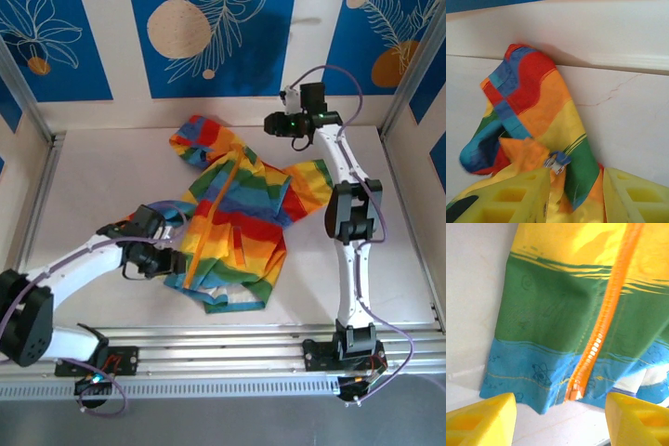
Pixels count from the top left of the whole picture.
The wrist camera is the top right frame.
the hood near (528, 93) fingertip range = 0.237 m
